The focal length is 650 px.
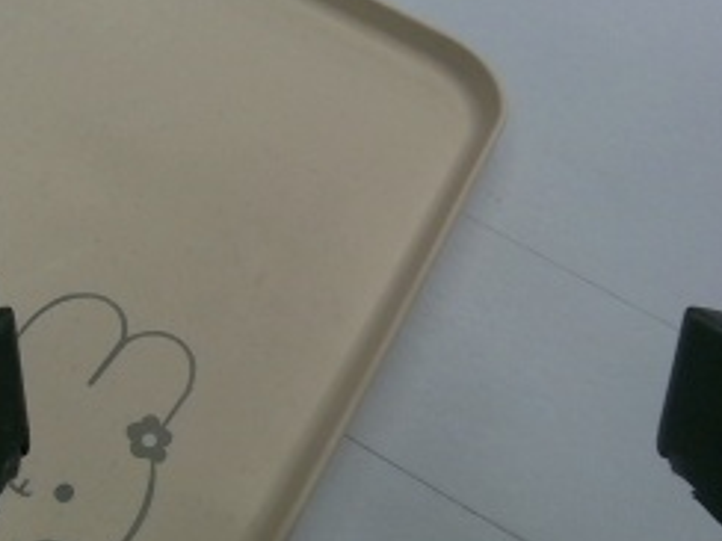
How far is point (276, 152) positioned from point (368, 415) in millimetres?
95

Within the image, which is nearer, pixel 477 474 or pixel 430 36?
pixel 477 474

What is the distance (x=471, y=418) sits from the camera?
0.645 ft

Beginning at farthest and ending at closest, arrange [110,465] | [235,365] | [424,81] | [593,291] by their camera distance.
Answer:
[424,81] > [593,291] > [235,365] > [110,465]

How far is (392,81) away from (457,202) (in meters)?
0.06

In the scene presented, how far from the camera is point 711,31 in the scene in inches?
12.67

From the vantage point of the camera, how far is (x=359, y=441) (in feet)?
0.60

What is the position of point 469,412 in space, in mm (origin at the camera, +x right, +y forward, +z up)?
(32, 197, -43)

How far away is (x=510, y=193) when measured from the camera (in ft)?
0.80

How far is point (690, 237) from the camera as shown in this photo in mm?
256

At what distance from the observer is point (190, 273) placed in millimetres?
191

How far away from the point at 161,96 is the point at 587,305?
6.43 inches

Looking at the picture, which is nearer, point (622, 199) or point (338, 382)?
point (338, 382)

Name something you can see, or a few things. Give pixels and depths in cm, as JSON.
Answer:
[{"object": "rabbit drawing", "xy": [99, 424], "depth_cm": 16.2}, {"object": "tray", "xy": [99, 113], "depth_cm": 21.0}]

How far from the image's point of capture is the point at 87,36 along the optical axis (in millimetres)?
225

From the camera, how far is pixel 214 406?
0.17m

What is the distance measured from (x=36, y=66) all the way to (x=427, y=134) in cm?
14.1

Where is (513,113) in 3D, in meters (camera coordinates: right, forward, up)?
(0.058, 0.263, 0.061)
